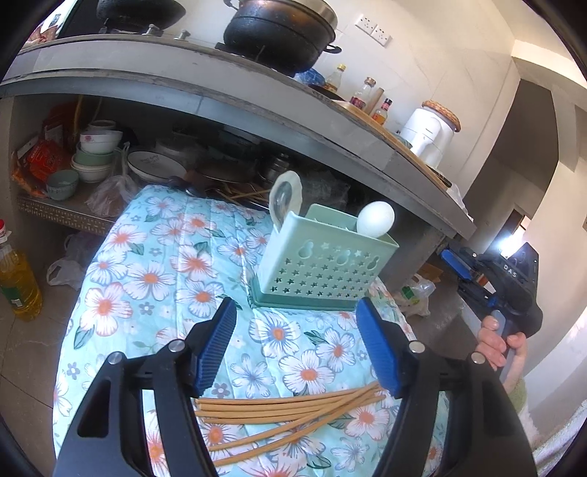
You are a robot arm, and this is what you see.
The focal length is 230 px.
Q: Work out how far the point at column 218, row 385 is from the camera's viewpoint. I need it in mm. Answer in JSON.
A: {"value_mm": 183}
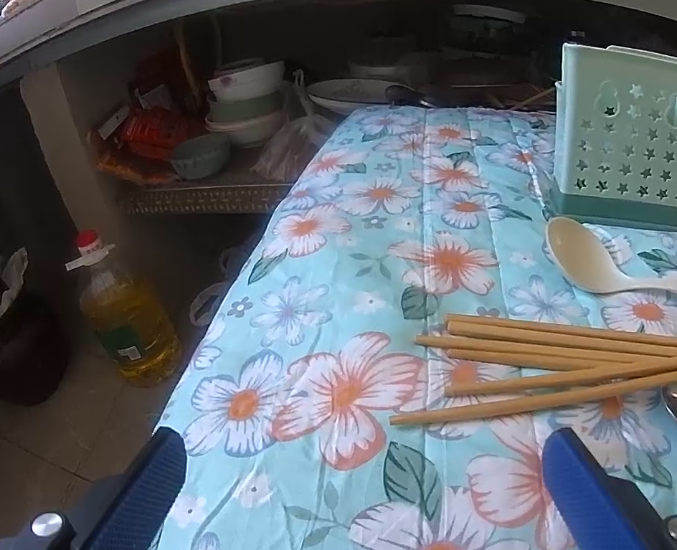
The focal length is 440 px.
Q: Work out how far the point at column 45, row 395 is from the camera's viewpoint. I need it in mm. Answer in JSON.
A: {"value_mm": 835}
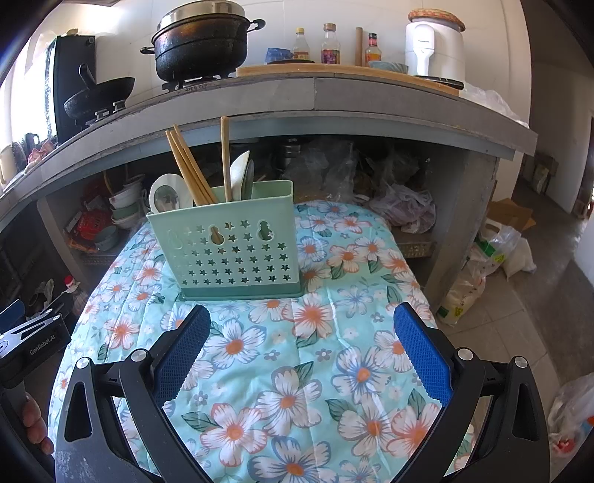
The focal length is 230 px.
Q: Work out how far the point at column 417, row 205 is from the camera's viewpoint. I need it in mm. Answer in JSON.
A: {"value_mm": 605}
